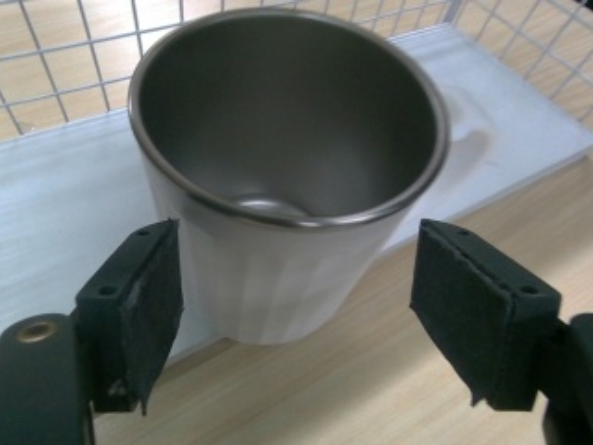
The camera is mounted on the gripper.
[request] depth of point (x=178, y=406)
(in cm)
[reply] I'd estimate 16.6 cm.
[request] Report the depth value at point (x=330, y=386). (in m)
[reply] About 0.183 m.
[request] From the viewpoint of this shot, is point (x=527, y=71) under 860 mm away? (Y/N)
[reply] Y
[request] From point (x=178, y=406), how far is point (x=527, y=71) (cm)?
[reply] About 37.0 cm, straight-line.
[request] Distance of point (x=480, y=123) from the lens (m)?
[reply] That's 0.283 m.
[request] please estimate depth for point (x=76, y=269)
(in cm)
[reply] Somewhere near 17.6 cm.
